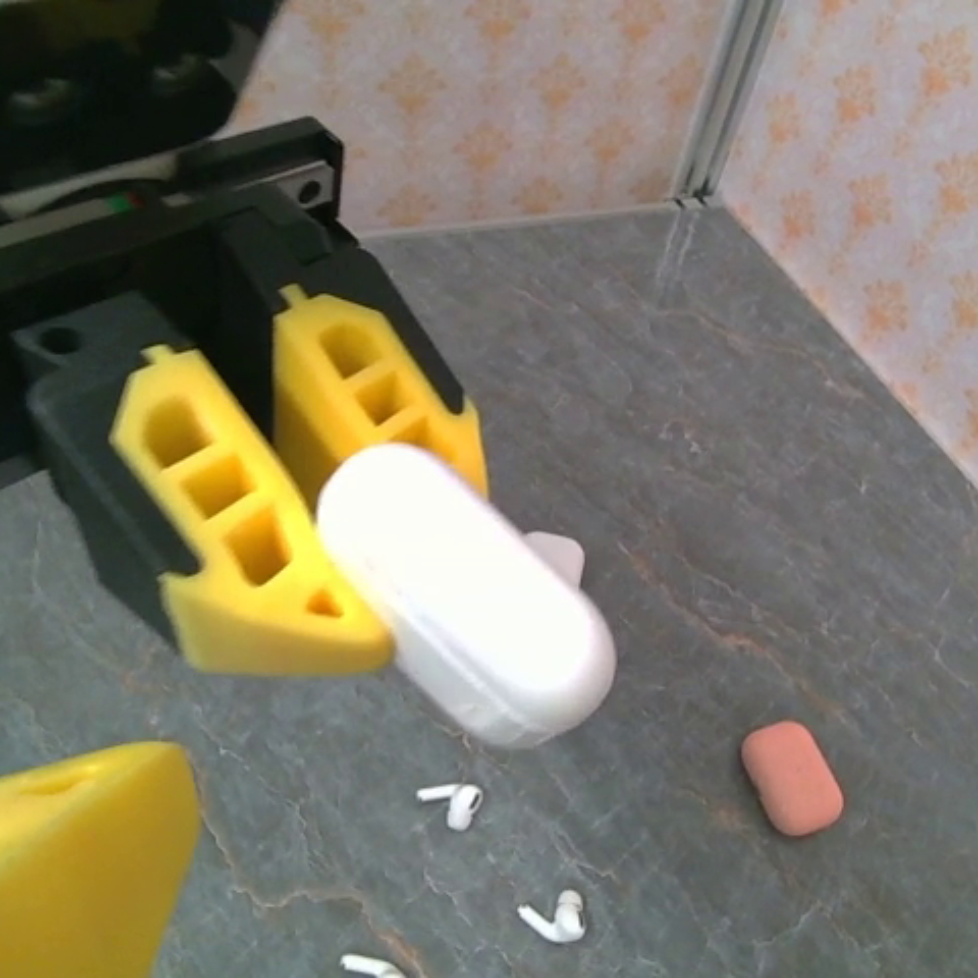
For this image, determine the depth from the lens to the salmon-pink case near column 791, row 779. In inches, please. Around 17.2 inches.
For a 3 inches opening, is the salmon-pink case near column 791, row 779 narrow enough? Yes.
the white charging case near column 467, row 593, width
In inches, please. Around 1.3 inches.
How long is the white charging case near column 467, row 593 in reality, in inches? Around 2.3 inches.
